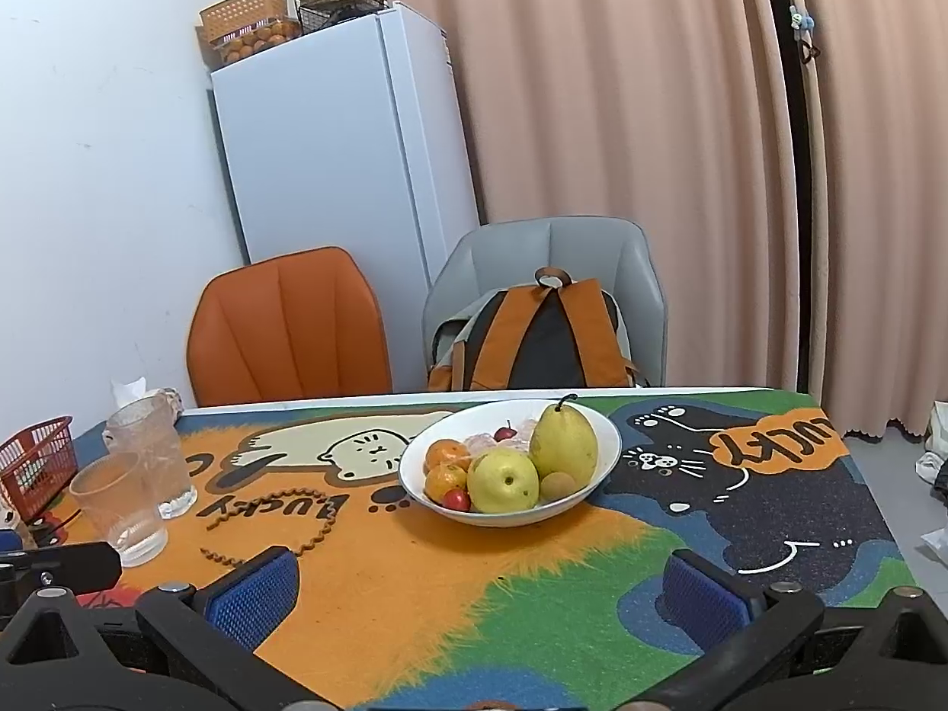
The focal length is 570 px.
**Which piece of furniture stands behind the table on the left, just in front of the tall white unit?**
It is an orange chair.

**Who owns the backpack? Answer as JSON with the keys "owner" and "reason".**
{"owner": null, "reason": "The photo doesn't show who the backpack belongs to."}

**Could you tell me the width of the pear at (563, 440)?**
59 mm

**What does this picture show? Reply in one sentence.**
A bowl of fruit sits on a table with a colourful cat-patterned cover, with two chairs, a tall white cabinet-like unit and pinkish curtains behind it and gripper parts in the foreground.

